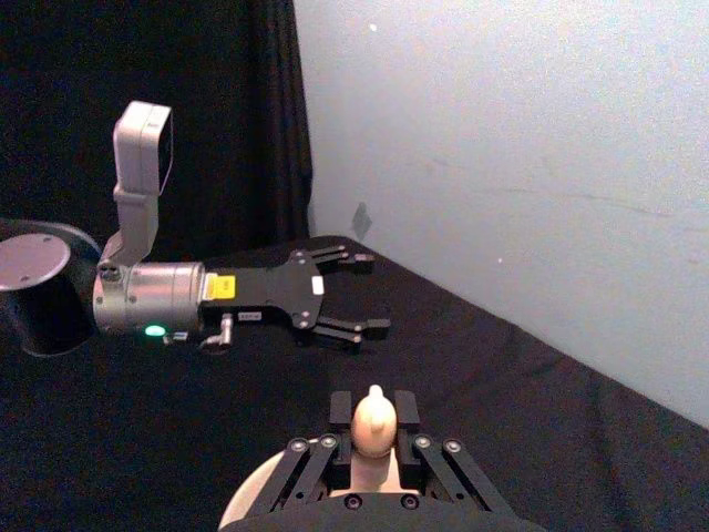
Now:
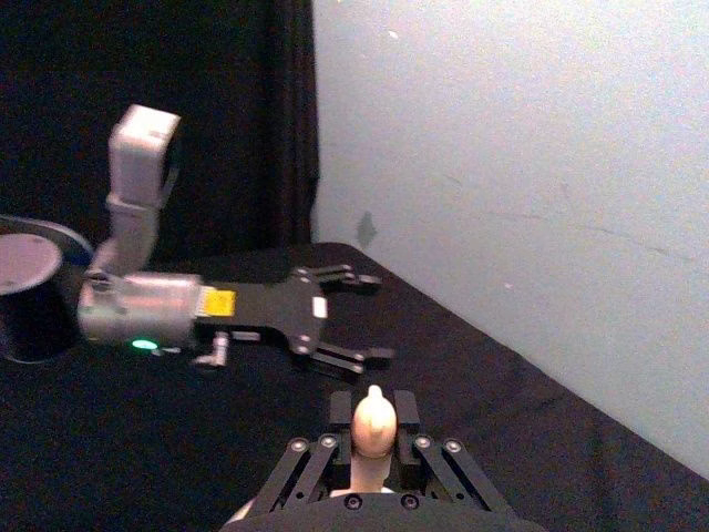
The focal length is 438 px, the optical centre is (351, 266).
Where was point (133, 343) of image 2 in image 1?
[144, 329]
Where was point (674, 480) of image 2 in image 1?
[667, 428]
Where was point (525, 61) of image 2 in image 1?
[501, 41]
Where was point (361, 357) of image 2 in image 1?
[360, 328]
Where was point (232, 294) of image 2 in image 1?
[234, 278]
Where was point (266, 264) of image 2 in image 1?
[266, 259]
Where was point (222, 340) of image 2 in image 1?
[228, 322]
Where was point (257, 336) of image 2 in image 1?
[260, 315]
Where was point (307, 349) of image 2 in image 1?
[308, 324]
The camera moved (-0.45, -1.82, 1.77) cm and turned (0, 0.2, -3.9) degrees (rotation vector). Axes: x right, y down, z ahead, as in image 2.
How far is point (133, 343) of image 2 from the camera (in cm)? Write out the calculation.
Same point in image 1: (144, 329)
Lens distortion: small
Without the rotation = (144, 329) rotated by (0, -0.2, 3.9) degrees = (138, 315)
Shift in y = 315 − 343 = -28 px
Pixels from centre = 315 − 266 = 49 px
Depth = (focal length × move down − pixels from centre × move ahead) / shift = (438 × (-1.82) − 49 × 1.77) / (-28) = (-797.16 − 86.73) / (-28) = -883.89 / (-28) = 31.6 cm
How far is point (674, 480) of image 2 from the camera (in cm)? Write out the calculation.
Same point in image 1: (667, 428)
Lens distortion: small
Without the rotation = (667, 428) rotated by (0, -0.2, 3.9) degrees = (653, 449)
Shift in y = 449 − 480 = -31 px
Pixels from centre = 449 − 266 = 183 px
Depth = (focal length × move down − pixels from centre × move ahead) / shift = (438 × (-1.82) − 183 × 1.77) / (-31) = (-797.16 − 323.91) / (-31) = -1121.07 / (-31) = 36.2 cm
